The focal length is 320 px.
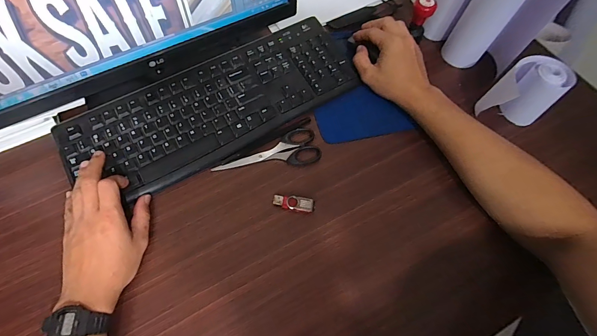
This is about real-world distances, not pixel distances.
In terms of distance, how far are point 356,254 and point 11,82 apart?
0.46m

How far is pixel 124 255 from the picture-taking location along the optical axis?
35.7cm

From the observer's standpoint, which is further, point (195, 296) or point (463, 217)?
point (463, 217)

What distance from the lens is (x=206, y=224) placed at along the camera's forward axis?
1.386 ft

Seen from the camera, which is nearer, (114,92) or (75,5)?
(75,5)

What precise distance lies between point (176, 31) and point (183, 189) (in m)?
0.21

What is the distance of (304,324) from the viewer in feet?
1.23

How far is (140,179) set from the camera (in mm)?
418

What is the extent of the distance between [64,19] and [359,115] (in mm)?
398

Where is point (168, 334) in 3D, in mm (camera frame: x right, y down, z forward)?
(-146, 186, 359)

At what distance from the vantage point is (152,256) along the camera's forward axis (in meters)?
0.40

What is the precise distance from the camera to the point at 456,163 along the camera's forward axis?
454 millimetres

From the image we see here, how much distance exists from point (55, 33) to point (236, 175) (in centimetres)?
26.4

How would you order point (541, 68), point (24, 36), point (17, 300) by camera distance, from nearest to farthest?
1. point (24, 36)
2. point (17, 300)
3. point (541, 68)

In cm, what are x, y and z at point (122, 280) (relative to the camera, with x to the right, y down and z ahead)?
(-19.9, 12.6, 35.6)

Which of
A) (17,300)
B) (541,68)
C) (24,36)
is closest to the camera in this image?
(24,36)

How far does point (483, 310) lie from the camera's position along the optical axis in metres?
0.49

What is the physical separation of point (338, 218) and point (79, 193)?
31.6 cm

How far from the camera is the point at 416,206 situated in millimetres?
453

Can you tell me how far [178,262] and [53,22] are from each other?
30.3cm

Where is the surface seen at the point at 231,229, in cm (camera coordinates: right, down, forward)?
(-9.0, 8.0, 42.4)

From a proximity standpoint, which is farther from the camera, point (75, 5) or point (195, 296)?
point (195, 296)

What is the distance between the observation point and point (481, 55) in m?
0.55
